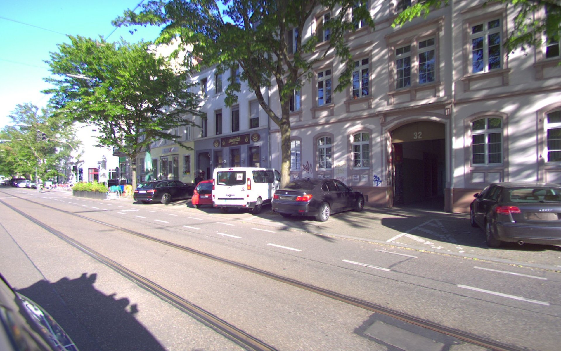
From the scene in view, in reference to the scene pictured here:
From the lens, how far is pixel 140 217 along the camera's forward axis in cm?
1257

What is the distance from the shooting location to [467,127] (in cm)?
1167

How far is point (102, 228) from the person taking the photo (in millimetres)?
9273

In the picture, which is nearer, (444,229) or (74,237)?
(74,237)

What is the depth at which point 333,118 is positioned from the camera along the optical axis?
1590 cm

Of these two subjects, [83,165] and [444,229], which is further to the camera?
[83,165]

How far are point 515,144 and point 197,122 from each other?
71.1 feet

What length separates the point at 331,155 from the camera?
16875mm

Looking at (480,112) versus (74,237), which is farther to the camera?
(480,112)

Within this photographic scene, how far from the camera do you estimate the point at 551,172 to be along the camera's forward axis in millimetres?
10001

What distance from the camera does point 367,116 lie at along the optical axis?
14.4 meters

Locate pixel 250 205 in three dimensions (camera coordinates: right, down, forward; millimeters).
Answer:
(-1048, 1218, 11776)

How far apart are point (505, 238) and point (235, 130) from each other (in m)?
19.0

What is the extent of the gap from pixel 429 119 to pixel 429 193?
8261mm

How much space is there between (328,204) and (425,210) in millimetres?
5466

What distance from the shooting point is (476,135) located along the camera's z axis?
39.4 ft

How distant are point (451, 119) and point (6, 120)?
193 feet

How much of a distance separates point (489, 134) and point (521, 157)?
1371mm

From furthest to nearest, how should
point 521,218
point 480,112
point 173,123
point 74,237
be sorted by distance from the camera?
point 173,123 → point 480,112 → point 74,237 → point 521,218

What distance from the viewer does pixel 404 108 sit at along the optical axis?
42.7 feet

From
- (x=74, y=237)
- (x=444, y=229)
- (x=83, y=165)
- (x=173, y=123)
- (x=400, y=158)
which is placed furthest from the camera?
(x=83, y=165)

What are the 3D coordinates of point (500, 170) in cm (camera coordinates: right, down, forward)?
(845, -16, 1099)

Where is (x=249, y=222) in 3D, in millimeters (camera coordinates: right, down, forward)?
(-990, 1760, 10963)
